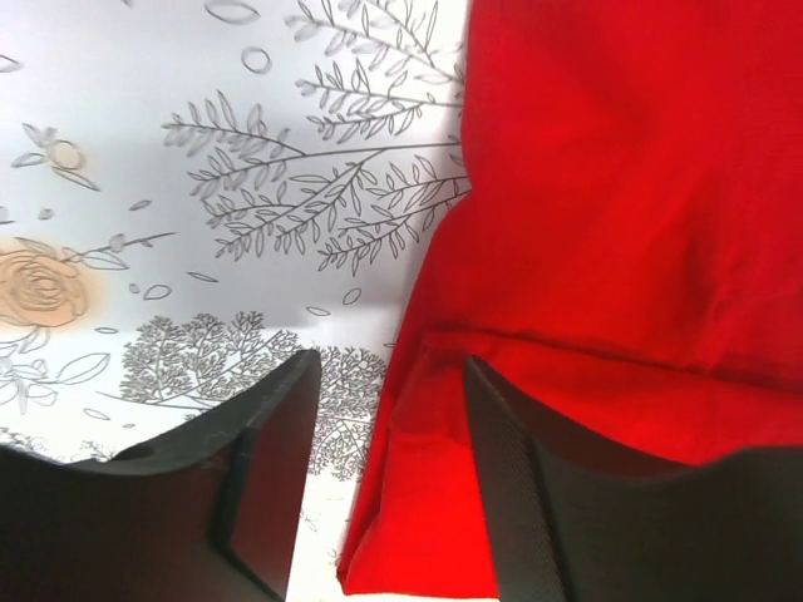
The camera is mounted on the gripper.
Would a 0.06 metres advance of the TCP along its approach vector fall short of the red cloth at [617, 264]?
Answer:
Nope
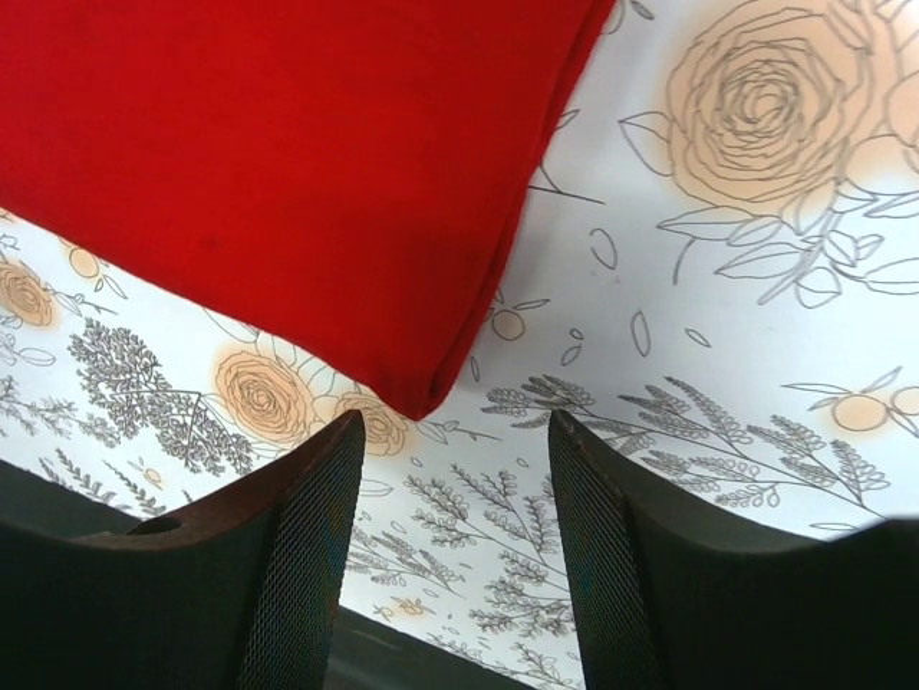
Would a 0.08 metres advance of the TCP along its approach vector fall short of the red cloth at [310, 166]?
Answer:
Nope
